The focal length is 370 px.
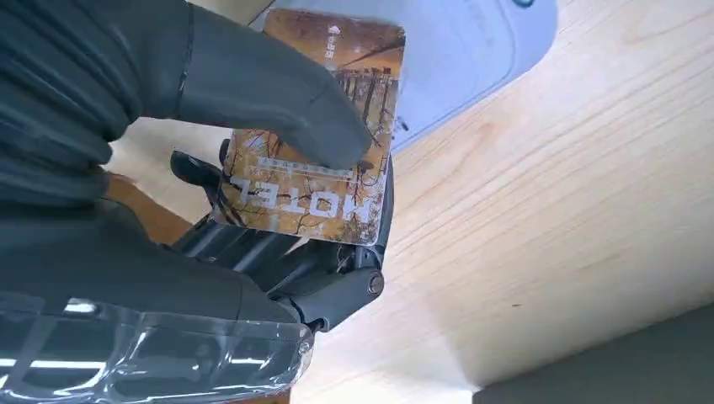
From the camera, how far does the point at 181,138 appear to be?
19.3 cm

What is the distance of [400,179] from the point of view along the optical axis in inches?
8.76
